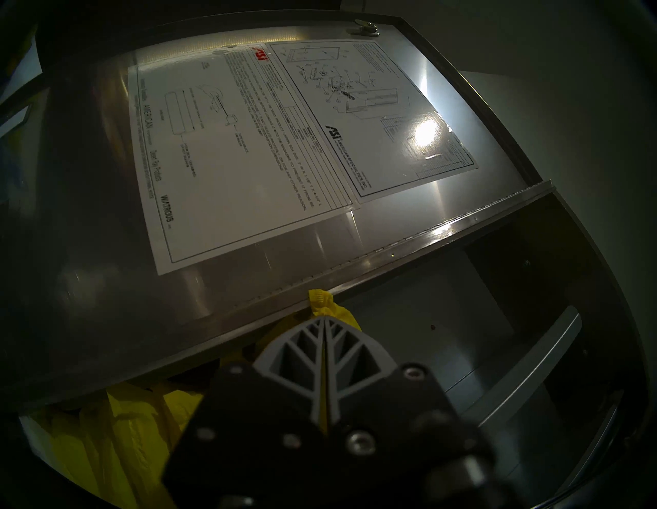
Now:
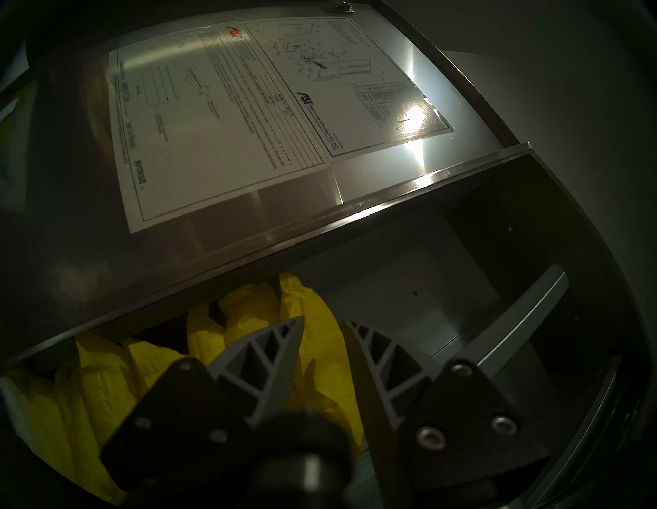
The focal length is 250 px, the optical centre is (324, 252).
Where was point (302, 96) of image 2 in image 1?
[330, 129]
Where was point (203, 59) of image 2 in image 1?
[229, 84]
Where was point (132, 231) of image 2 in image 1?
[160, 273]
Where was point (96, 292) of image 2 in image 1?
[123, 336]
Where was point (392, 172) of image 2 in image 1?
[420, 214]
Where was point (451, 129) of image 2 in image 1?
[476, 166]
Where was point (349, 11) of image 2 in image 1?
[375, 34]
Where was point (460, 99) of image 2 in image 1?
[484, 132]
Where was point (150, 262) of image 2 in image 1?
[179, 307]
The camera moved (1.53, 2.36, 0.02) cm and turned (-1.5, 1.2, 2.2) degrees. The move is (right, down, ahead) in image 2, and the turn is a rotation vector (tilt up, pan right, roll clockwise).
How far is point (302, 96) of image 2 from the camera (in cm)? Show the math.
In image 1: (330, 129)
Lens distortion: too large to triangulate
Estimated depth ≈ 19.4 cm
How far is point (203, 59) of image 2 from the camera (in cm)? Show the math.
In image 1: (229, 84)
Lens distortion: too large to triangulate
Estimated depth ≈ 18.8 cm
